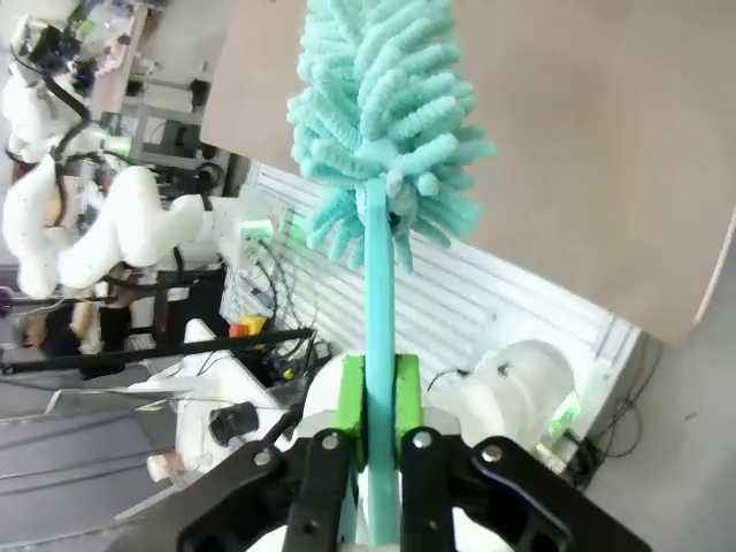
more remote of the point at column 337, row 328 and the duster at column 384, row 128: the point at column 337, row 328
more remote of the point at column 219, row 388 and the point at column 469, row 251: the point at column 219, row 388
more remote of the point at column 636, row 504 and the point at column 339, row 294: the point at column 636, row 504
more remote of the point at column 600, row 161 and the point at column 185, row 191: the point at column 185, row 191
